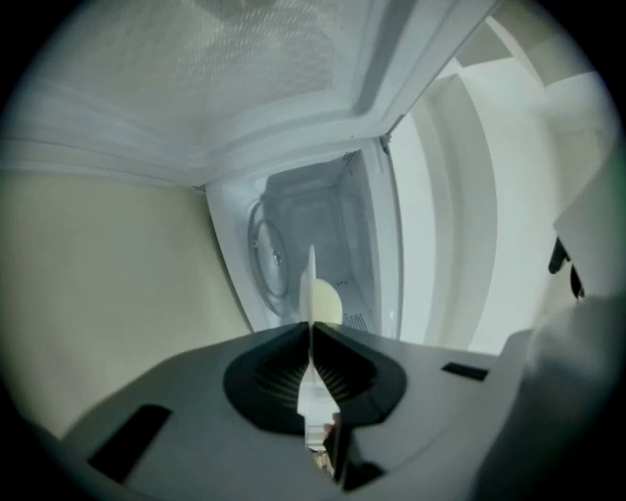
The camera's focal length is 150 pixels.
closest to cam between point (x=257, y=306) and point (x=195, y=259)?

point (x=195, y=259)

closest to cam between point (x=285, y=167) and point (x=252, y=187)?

point (x=285, y=167)

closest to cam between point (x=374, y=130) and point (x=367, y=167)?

point (x=374, y=130)

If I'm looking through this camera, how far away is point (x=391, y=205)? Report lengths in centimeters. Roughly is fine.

~16 cm

